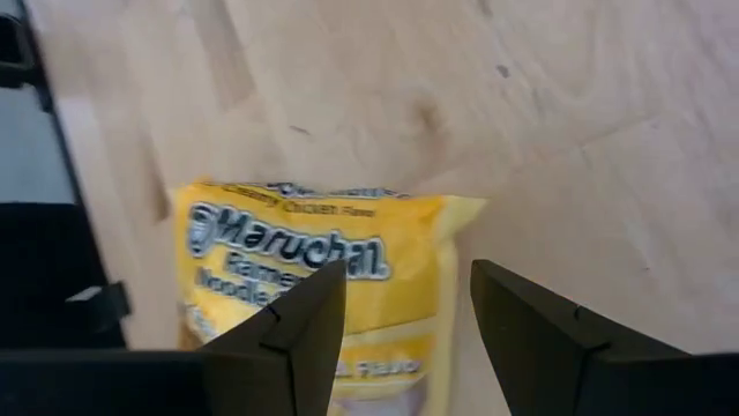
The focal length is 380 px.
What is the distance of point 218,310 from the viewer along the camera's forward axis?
0.14 metres

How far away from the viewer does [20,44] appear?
27.6 centimetres

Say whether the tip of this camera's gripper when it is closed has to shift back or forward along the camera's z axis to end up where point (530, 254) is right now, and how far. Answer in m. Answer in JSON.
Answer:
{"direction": "forward", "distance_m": 0.019}

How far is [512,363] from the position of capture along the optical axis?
0.08m

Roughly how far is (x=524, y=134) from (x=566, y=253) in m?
0.04

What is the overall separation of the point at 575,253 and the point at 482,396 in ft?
0.21

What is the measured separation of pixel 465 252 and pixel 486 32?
78mm

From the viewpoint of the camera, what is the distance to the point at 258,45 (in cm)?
18.1

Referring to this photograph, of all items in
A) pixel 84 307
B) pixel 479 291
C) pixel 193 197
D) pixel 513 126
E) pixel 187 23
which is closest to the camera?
pixel 479 291

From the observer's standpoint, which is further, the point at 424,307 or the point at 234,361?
the point at 424,307

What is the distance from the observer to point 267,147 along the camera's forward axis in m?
0.18

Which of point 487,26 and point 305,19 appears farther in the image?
point 305,19

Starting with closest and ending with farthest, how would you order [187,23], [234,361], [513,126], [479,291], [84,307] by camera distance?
1. [234,361]
2. [479,291]
3. [513,126]
4. [187,23]
5. [84,307]

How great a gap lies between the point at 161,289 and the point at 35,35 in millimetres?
232

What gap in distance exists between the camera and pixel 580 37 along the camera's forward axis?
4.58 inches

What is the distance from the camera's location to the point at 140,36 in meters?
0.23

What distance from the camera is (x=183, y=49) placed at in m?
0.21

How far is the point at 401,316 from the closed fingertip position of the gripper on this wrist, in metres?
0.02

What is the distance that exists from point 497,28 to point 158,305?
24.7 centimetres

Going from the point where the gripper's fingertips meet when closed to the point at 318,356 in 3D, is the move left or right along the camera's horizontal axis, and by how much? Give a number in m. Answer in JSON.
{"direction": "left", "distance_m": 0.021}

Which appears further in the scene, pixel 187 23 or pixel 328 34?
pixel 187 23

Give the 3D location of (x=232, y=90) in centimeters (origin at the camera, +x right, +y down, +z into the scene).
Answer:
(-7.1, -6.2, 19.2)

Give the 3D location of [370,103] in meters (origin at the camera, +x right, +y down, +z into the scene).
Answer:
(-0.001, -0.044, 0.154)

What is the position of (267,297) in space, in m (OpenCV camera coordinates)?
(-0.038, 0.031, 0.135)

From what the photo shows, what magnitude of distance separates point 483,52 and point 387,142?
0.05m

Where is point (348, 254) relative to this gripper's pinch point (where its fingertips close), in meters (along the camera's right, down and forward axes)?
(-0.018, -0.004, 0.014)

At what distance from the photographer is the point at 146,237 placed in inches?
9.48
